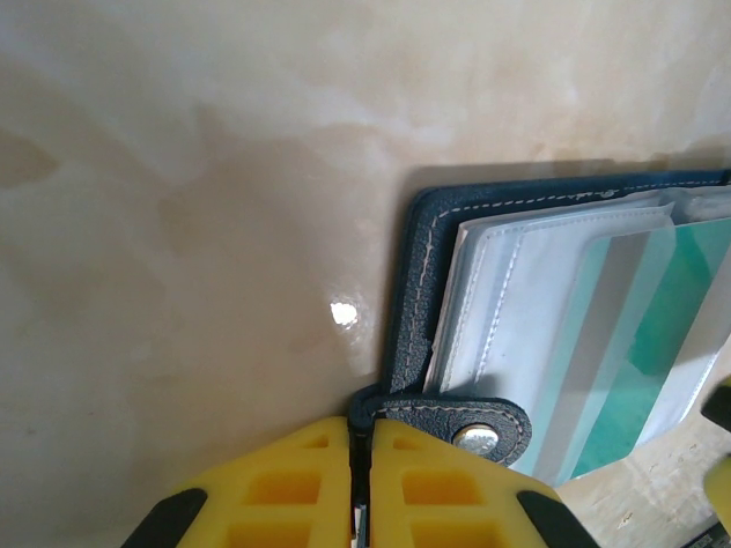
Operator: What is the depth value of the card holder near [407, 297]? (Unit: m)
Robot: 0.081
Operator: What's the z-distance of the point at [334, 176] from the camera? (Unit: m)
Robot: 0.069
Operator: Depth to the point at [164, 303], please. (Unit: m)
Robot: 0.063
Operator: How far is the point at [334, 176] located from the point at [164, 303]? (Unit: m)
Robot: 0.031
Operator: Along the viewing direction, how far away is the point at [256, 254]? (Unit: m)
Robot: 0.068
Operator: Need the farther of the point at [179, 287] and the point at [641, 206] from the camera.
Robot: point at [641, 206]
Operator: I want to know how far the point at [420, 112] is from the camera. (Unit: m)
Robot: 0.072
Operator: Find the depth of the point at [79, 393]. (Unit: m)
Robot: 0.062
